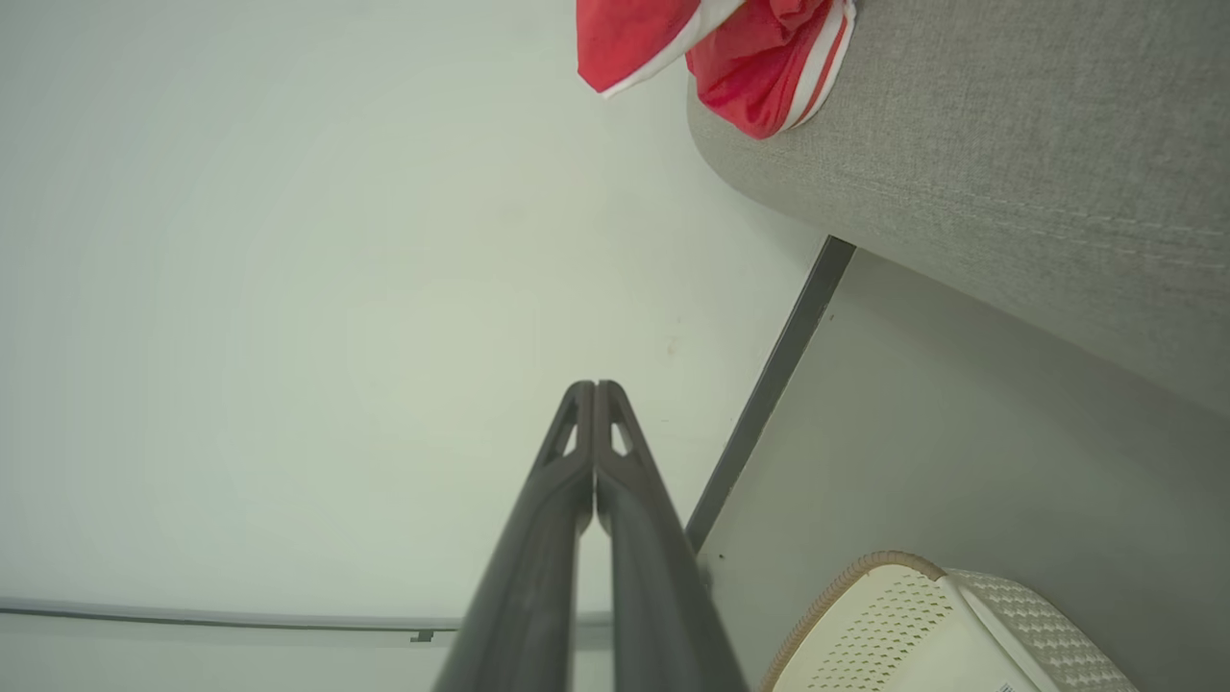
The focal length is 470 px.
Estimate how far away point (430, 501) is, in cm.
73.8
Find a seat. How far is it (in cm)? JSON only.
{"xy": [1009, 193], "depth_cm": 15.6}
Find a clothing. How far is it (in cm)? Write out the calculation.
Pixel: (750, 58)
Edges: (578, 70), (838, 70)
Span in pixels = 838 - 578 = 260 px
Real span ≈ 12.5 cm
Depth = focal length · real span / span in pixels = 470 · 12.5 / 260 = 22.6 cm
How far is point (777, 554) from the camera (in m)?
0.714
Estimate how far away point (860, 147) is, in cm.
21.7
